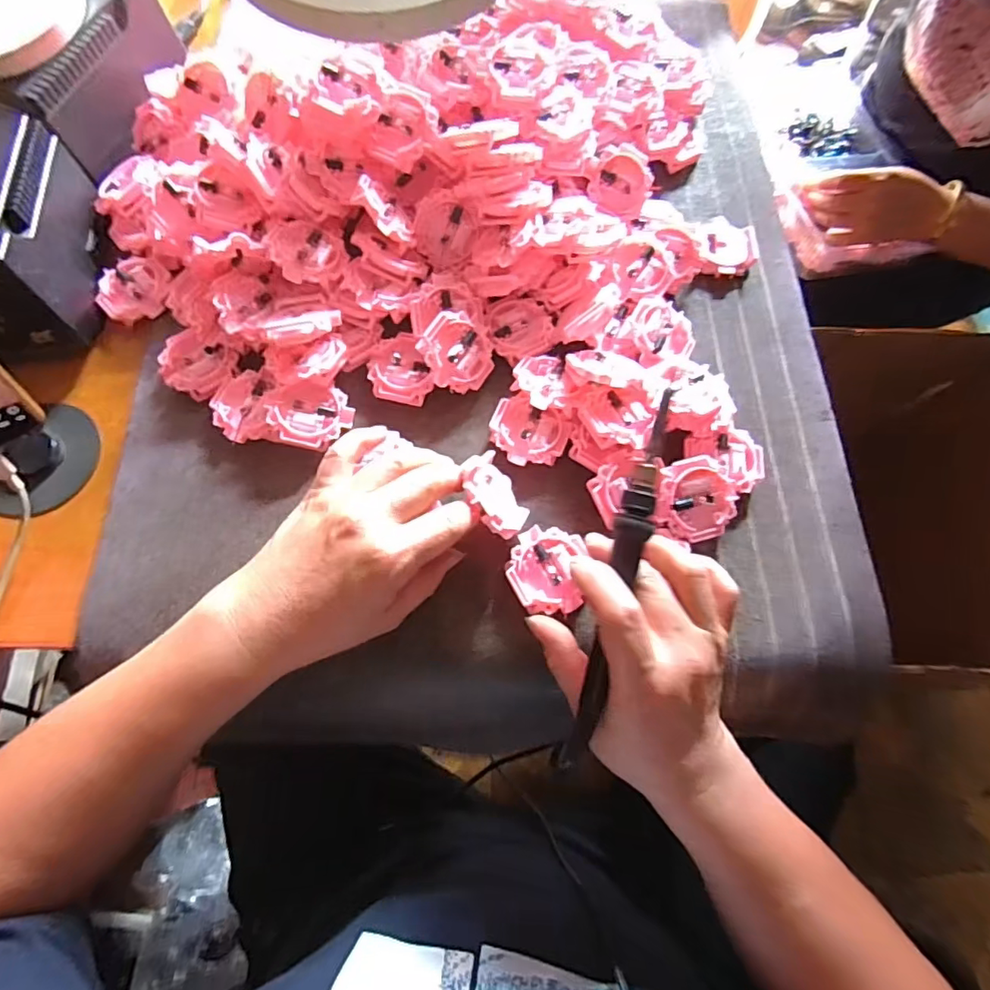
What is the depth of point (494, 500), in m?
0.33
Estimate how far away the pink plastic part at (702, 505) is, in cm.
35.3
